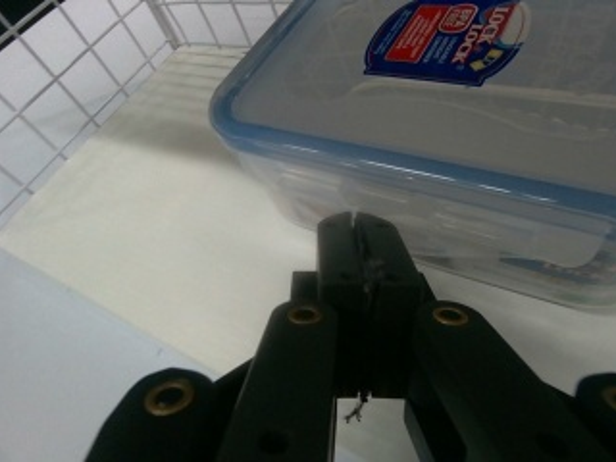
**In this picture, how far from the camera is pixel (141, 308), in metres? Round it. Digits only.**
0.15

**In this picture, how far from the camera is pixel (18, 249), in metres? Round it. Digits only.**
0.19

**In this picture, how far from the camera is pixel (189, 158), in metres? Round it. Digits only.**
0.19

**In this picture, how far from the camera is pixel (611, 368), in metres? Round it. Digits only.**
0.10

